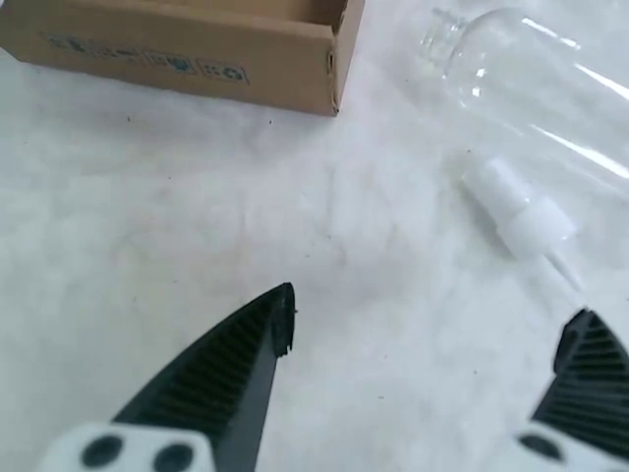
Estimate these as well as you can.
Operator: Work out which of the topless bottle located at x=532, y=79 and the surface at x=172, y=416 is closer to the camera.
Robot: surface at x=172, y=416
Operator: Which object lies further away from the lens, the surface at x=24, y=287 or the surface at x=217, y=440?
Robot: surface at x=24, y=287
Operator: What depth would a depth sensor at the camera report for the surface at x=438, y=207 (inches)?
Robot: 7.3
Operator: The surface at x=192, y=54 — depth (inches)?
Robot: 6.4
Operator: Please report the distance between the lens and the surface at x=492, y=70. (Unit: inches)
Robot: 7.8
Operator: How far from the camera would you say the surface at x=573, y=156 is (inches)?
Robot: 7.4
